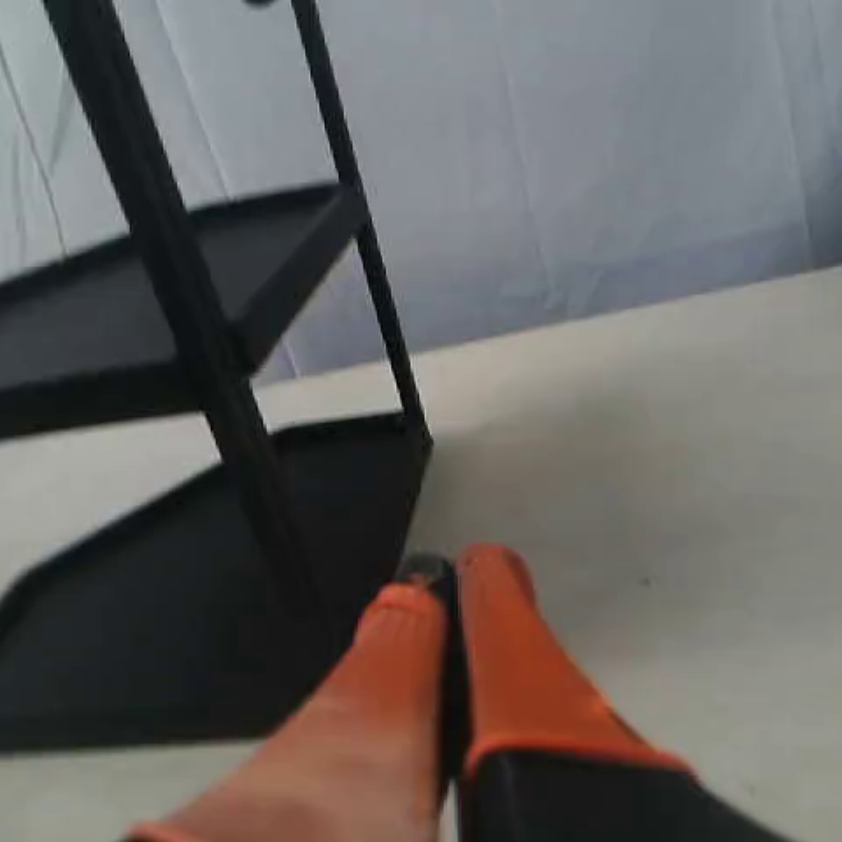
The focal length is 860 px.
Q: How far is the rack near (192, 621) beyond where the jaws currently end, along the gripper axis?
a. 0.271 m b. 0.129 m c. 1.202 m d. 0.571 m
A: a
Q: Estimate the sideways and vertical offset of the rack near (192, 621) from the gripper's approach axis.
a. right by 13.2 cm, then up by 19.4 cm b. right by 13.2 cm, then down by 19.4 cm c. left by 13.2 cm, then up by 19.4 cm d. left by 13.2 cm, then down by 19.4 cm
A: d
